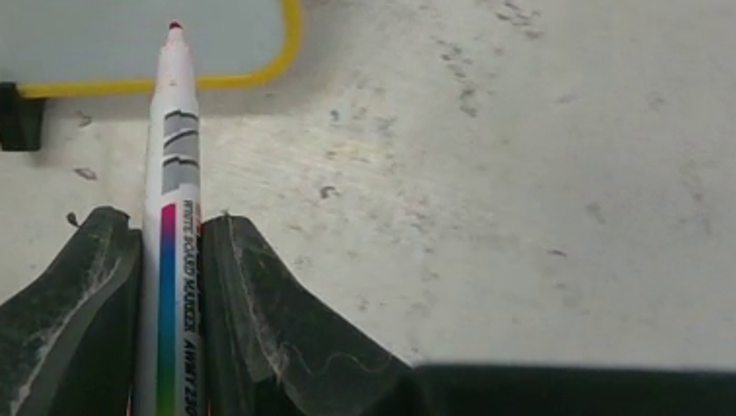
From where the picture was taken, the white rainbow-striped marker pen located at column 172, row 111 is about 16 centimeters away.
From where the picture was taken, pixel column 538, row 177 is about 33 centimeters away.
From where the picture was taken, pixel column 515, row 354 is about 33 centimeters away.
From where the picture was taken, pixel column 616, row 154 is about 33 centimeters away.
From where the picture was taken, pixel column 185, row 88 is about 16 centimeters away.
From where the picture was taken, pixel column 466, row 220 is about 33 centimeters away.
